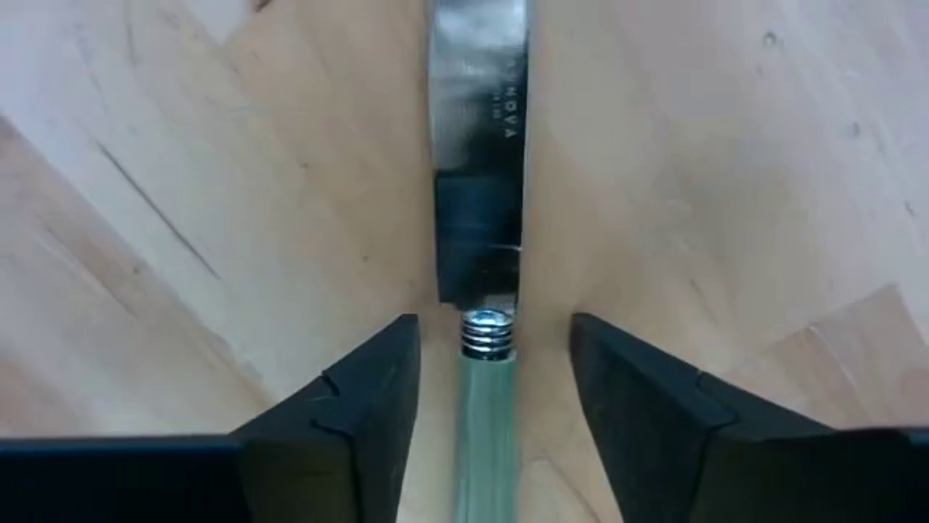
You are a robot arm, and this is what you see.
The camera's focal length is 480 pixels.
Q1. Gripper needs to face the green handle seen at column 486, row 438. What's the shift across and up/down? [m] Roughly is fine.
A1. About 0.00 metres to the left and 0.02 metres down.

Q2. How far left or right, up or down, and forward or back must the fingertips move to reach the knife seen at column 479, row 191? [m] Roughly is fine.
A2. Shift 0.01 metres to the left, 0.04 metres up and 0.01 metres back.

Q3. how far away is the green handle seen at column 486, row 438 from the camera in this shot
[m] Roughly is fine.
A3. Around 0.11 metres.

